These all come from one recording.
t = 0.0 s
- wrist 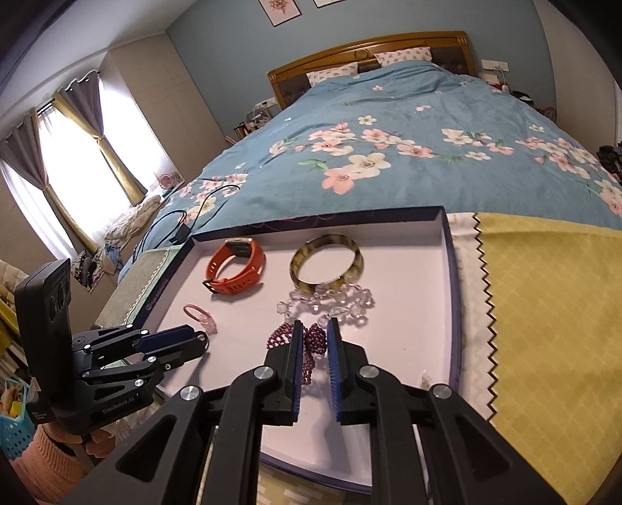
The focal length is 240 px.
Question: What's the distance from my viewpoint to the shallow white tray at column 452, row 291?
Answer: 5 in

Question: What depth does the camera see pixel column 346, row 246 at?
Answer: 8 in

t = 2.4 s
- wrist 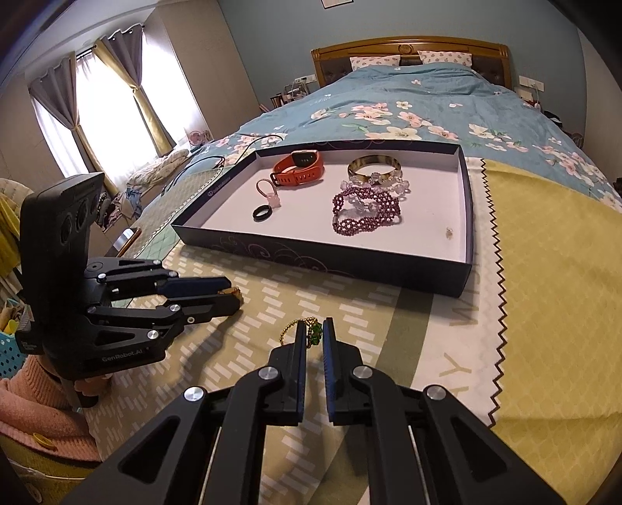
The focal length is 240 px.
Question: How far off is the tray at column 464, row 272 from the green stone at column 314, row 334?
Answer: 4 in

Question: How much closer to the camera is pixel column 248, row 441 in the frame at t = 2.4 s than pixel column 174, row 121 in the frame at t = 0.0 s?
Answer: 71 in

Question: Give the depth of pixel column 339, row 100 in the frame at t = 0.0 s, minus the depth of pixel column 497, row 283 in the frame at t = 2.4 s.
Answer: 35 in

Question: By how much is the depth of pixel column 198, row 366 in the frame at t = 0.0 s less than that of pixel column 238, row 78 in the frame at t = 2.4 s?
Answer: 73 in

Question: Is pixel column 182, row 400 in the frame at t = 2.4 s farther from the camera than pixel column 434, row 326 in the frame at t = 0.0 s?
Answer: no

